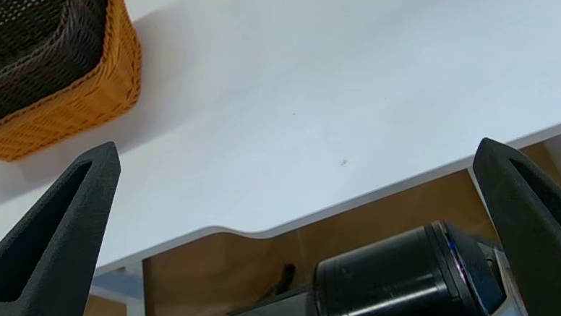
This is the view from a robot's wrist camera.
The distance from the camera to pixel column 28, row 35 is 62cm.
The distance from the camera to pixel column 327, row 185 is 40cm.
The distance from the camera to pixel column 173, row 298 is 96cm.
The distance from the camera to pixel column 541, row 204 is 10cm.
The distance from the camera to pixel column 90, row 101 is 51cm.
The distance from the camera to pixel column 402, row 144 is 39cm.
